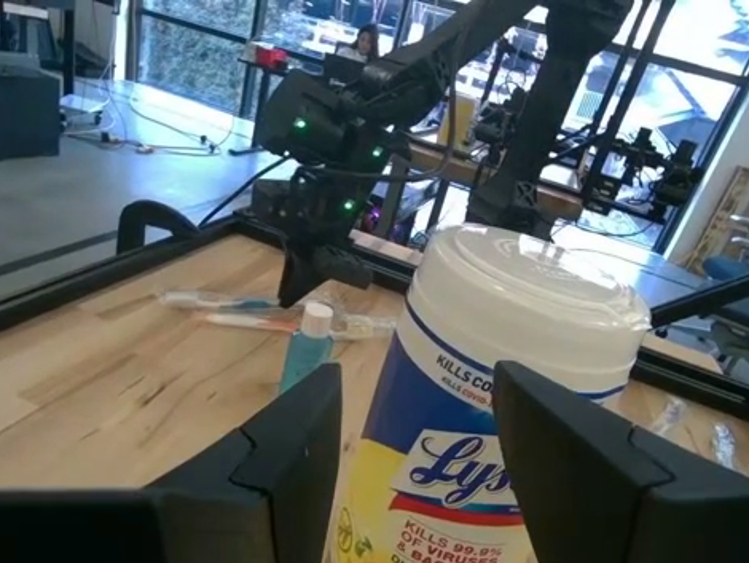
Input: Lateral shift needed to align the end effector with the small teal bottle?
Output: From here, 62 mm to the left.
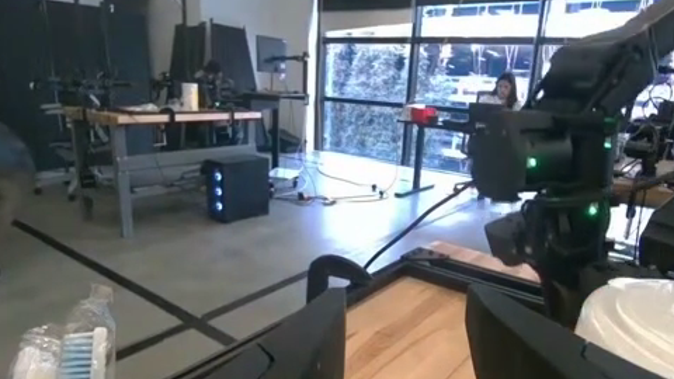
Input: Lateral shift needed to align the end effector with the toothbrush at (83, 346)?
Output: From here, 128 mm to the left.
